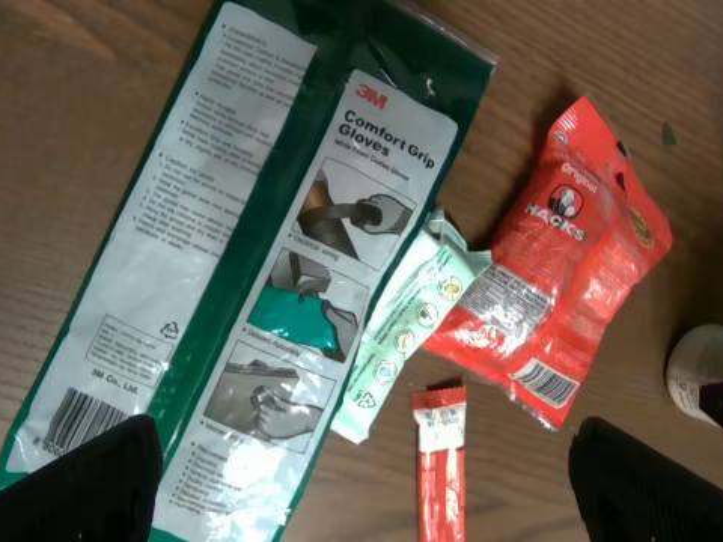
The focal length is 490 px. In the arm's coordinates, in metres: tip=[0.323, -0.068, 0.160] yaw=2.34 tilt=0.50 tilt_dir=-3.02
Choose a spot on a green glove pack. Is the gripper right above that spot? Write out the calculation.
Green glove pack: at (317, 118)
Spot straight below the gripper: (266, 325)
Offset right in the picture ≈ 0.024 m
Offset up in the picture ≈ 0.098 m
Picture right, in the arm's axes = (cos(yaw), sin(yaw)) = (cos(2.34), sin(2.34)) = (-0.696, 0.718)
Picture up, in the arm's axes = (-sin(yaw), cos(yaw)) = (-0.718, -0.696)
Move = offset right × picture right + offset up × picture up = 0.024 × (-0.696, 0.718) + 0.098 × (-0.718, -0.696) = (-0.087, -0.051) m
Goal = tip + move = (0.323, -0.068) + (-0.087, -0.051) = (0.236, -0.119) m
Length of the move = √((-0.087)² + (-0.051)²) = 0.101 m
Lined up (within 0.02 m)? 0.101 ≥ 0.02, so no
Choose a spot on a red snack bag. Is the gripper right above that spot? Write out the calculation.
Red snack bag: at (585, 238)
Spot straight below the gripper: (266, 325)
Offset right in the picture ≈ 0.168 m
Offset up in the picture ≈ 0.042 m
Picture right, in the arm's axes = (cos(yaw), sin(yaw)) = (cos(2.34), sin(2.34)) = (-0.696, 0.718)
Picture up, in the arm's axes = (-sin(yaw), cos(yaw)) = (-0.718, -0.696)
Move = offset right × picture right + offset up × picture up = 0.168 × (-0.696, 0.718) + 0.042 × (-0.718, -0.696) = (-0.147, 0.091) m
Goal = tip + move = (0.323, -0.068) + (-0.147, 0.091) = (0.176, 0.023) m
Length of the move = √((-0.147)² + 0.091²) = 0.173 m
Lined up (within 0.02 m)? 0.173 ≥ 0.02, so no
